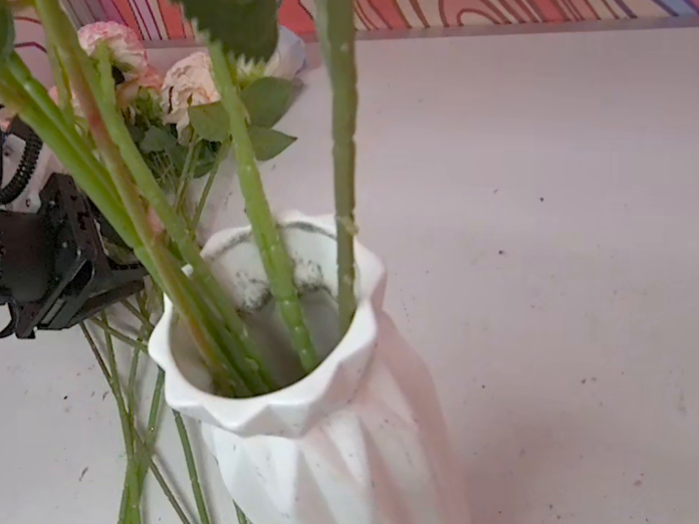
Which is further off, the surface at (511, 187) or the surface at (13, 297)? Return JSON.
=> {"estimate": "surface at (511, 187)"}
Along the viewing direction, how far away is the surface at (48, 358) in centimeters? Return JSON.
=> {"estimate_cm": 54.1}
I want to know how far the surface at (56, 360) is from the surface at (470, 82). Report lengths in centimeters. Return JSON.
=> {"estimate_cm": 41.3}
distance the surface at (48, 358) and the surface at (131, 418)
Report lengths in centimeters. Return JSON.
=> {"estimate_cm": 12.5}
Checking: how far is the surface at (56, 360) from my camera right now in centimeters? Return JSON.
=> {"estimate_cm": 53.8}
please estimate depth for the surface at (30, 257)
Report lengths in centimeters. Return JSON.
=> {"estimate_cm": 39.8}
